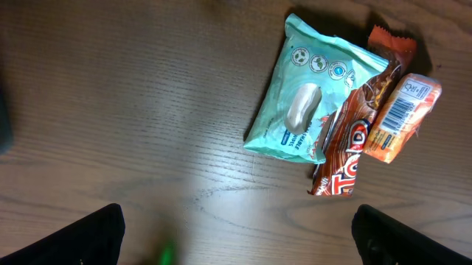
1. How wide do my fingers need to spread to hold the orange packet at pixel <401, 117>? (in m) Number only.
0.036
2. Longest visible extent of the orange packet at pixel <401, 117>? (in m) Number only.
0.079
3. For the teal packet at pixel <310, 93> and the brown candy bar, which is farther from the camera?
brown candy bar
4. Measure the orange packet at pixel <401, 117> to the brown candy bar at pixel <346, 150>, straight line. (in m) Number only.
0.053
